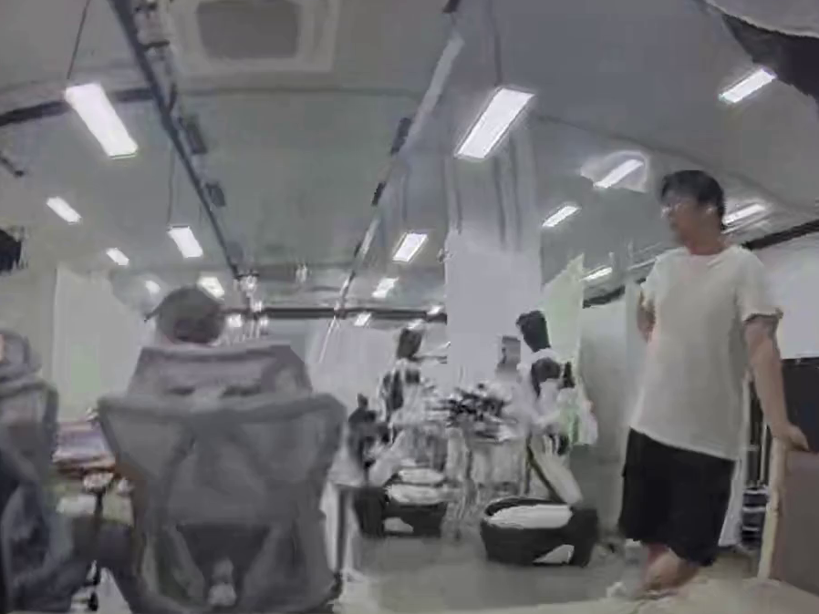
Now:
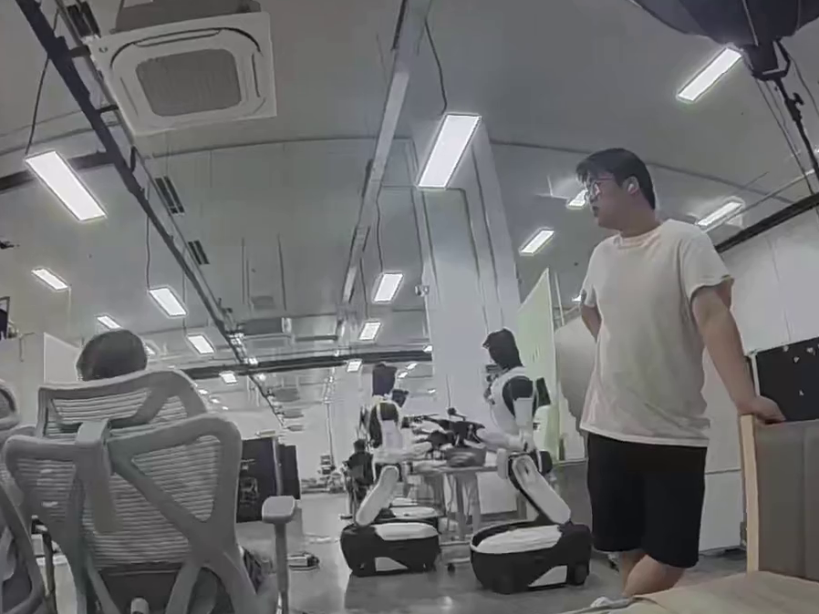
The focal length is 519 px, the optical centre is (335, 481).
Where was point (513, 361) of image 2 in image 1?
[541, 342]
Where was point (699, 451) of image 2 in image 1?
[729, 462]
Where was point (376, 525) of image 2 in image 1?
[387, 486]
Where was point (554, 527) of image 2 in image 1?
[565, 507]
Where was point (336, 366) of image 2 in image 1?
[344, 319]
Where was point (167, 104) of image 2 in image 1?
[222, 47]
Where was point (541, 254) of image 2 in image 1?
[562, 230]
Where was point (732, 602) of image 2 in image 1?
[757, 607]
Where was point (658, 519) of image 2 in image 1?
[682, 518]
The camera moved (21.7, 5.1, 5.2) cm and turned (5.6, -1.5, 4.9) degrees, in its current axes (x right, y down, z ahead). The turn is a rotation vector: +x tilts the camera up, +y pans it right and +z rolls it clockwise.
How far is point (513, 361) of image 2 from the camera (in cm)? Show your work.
Same point in image 1: (541, 342)
Lens distortion: too large to triangulate
Depth ≈ 293.2 cm
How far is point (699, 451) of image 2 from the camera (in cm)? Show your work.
Same point in image 1: (729, 462)
Lens distortion: too large to triangulate
Depth ≈ 126.2 cm
